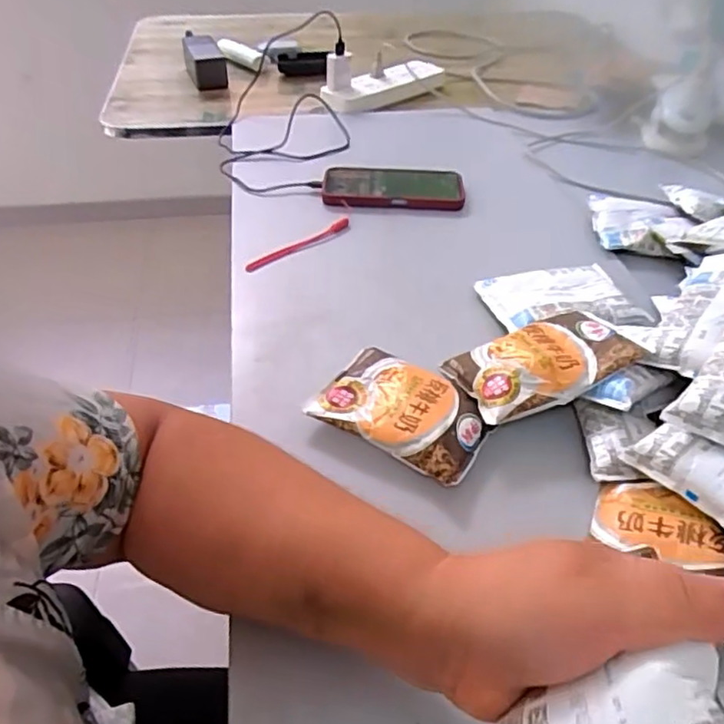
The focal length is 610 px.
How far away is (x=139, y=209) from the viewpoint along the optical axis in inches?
81.00

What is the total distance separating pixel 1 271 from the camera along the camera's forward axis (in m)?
1.888

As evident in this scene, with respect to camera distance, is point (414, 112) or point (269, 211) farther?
point (414, 112)

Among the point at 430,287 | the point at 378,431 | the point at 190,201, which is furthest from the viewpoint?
the point at 190,201

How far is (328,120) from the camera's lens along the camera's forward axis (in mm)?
921

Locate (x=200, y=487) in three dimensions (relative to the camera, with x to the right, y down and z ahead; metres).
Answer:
(-0.085, 0.066, 0.314)

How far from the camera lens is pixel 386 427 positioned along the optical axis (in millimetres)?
425

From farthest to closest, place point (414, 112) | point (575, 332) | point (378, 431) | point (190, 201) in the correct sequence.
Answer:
point (190, 201) > point (414, 112) > point (575, 332) > point (378, 431)

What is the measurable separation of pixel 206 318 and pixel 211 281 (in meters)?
0.165

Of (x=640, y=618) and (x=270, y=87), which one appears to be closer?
(x=640, y=618)

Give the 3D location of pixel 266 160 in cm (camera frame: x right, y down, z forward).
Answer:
(-13.0, -27.3, 82.1)

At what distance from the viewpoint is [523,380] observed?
1.440ft

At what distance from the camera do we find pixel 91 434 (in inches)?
12.08

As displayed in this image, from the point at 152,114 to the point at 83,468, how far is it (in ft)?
2.674

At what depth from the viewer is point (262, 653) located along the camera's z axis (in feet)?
1.066

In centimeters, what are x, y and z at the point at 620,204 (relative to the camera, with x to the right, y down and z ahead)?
(28.6, -17.4, 68.1)

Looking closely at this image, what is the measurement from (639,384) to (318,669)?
11.18 inches

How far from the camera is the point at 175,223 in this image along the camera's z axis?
2036 millimetres

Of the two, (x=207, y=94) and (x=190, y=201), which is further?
(x=190, y=201)

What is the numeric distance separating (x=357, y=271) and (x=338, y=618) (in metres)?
0.411

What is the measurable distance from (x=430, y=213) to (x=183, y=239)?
4.898ft

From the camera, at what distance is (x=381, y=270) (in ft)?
2.076

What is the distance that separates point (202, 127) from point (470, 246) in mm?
536
